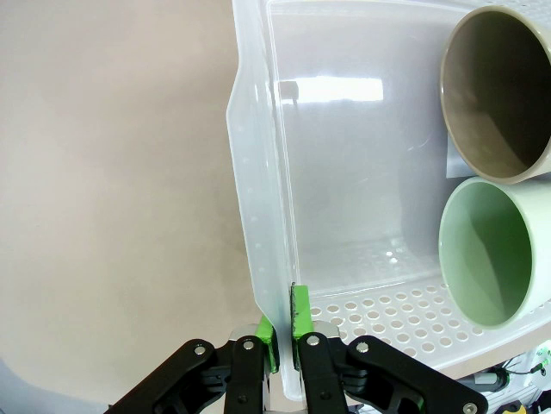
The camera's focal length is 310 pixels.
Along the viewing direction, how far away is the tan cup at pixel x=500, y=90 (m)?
Depth: 0.162 metres.
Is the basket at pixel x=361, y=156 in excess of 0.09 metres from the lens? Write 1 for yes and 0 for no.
1
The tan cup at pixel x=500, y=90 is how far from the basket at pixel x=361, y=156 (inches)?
Looks like 4.5 inches.
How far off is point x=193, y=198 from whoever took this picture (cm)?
About 19.6 centimetres from the camera.
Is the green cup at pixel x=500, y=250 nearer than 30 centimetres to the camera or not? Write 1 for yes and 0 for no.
1
